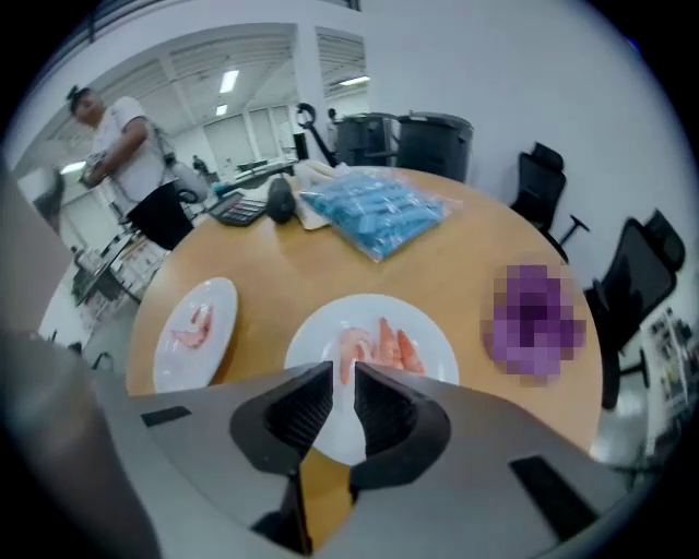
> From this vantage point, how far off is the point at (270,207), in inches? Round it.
11 in
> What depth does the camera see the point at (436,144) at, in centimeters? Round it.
92 cm
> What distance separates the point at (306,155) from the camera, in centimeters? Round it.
235 cm
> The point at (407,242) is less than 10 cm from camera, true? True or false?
false
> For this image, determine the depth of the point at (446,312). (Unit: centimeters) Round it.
17 cm
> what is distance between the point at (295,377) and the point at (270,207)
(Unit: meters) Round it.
0.29 m
